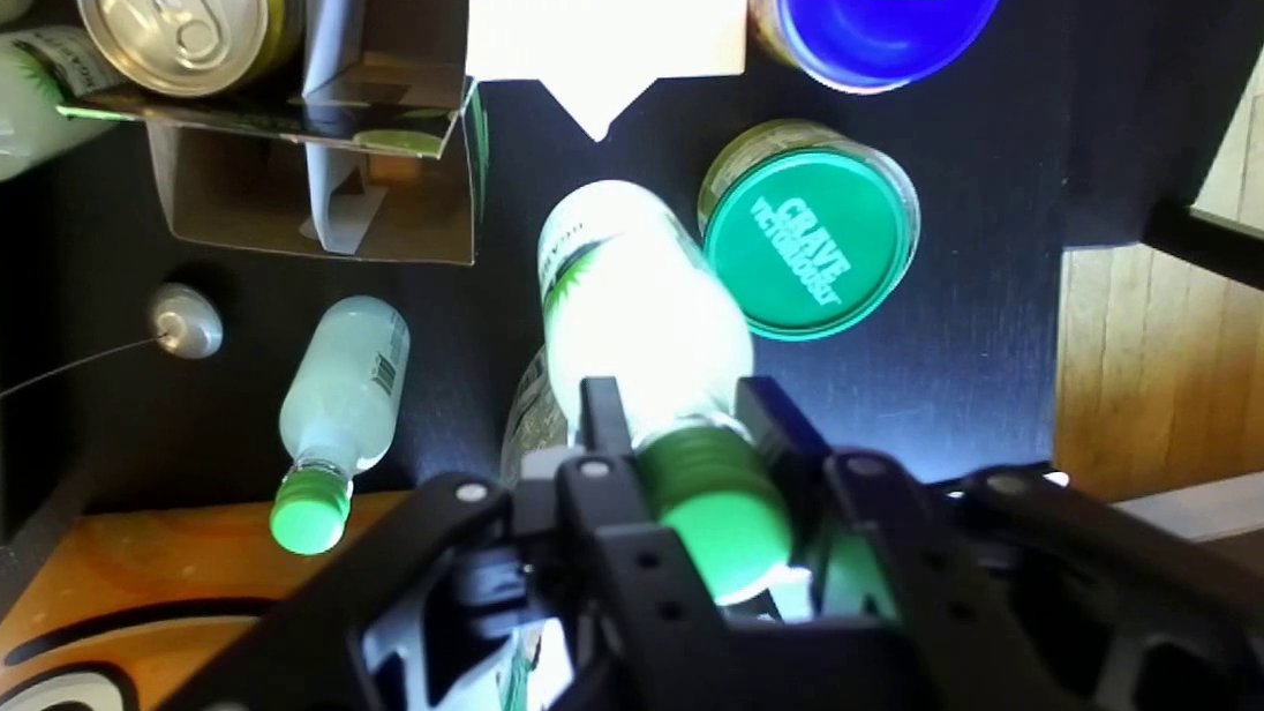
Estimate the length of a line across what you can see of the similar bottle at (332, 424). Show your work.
Physical span ~ 4.7 cm
Opposite edges: (283, 402), (387, 449)
Span in the image = sqrt((387 - 283)**2 + (449 - 402)**2) = 114 px
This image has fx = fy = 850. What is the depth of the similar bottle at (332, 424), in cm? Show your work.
Distance = focal length * physical span / span in the image = 850 * 4.7 / 114 = 35.0 cm
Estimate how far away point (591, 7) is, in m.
0.383
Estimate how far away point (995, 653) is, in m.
0.081
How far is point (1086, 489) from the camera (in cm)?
149.2
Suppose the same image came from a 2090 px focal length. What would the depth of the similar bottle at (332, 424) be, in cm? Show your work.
Distance = focal length * physical span / span in the image = 2090 * 4.7 / 114 = 86.2 cm
